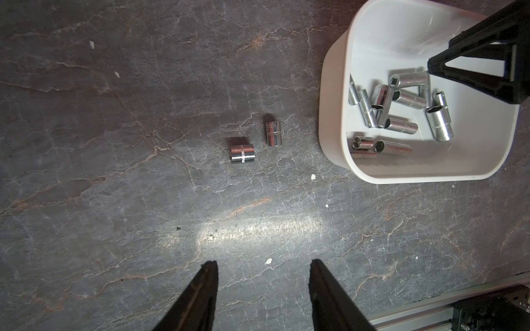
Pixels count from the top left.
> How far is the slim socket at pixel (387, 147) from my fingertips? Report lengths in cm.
approx. 23.3 centimeters
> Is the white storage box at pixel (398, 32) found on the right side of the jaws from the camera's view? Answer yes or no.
yes
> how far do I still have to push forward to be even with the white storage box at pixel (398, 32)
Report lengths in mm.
approx. 194 millimeters
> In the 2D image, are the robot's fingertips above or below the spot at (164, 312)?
above
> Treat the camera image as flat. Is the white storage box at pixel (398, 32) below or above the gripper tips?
above
